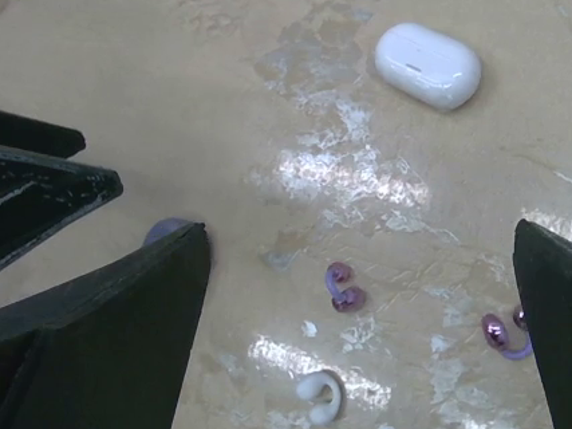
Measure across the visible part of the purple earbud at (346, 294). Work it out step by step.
Physical size ≈ 2.9 cm
Endpoints: (330, 266), (355, 310)
Size in pixels = √((355 - 330)² + (310 - 266)²) = 51 px
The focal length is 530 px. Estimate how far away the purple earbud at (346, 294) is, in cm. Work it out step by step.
Distance from the camera = focal length × physical size / size in pixels = 530 × 2.9 / 51 = 30.1 cm
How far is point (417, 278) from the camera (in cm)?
29.6
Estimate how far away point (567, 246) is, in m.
0.12
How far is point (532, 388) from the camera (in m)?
0.26
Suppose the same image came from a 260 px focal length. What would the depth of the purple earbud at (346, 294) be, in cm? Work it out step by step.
Distance from the camera = focal length × physical size / size in pixels = 260 × 2.9 / 51 = 14.8 cm
